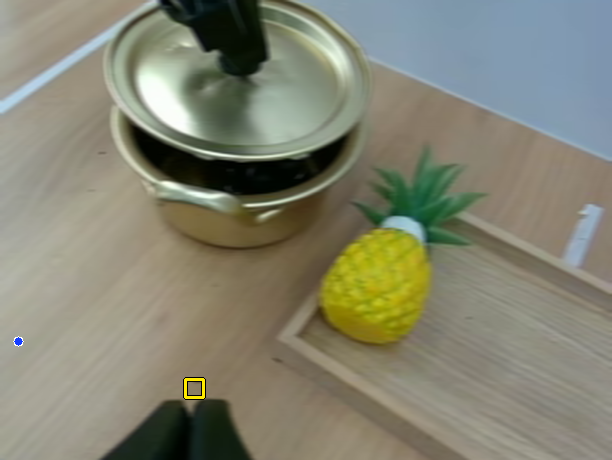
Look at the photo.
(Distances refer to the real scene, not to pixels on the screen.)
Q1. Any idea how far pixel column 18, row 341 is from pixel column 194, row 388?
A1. A straight line from pixel column 18, row 341 to pixel column 194, row 388 would be 0.115 m long.

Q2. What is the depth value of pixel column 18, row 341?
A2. In camera coordinates, pixel column 18, row 341 has a depth of 0.337 m.

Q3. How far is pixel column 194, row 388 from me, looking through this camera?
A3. In camera coordinates, pixel column 194, row 388 has a depth of 0.332 m.

